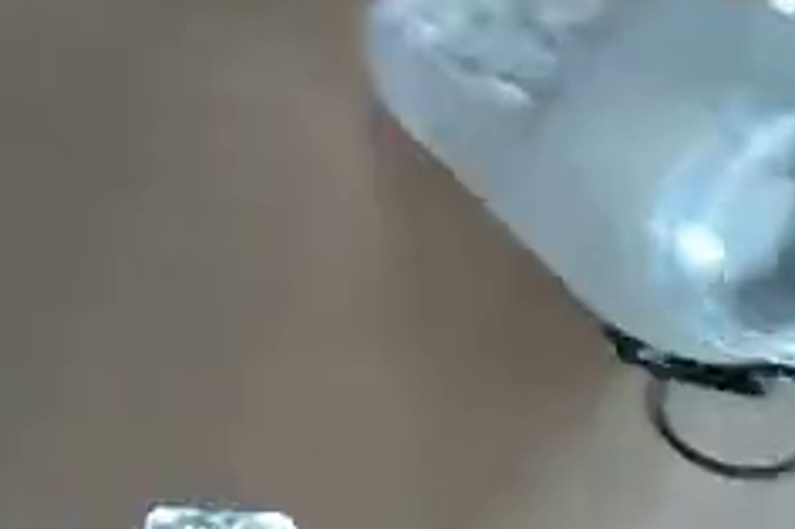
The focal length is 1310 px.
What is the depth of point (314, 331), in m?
0.52
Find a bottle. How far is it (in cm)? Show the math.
Position in the image: (678, 143)
Edge pixels: (543, 258), (791, 1)
Size in pixels = √((791 − 543)² + (258 − 1)²) = 357 px
True size ≈ 8.9 cm
Depth = focal length × true size / size in pixels = 1310 × 8.9 / 357 = 32.7 cm
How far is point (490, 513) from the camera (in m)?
0.57
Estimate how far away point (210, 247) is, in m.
0.50
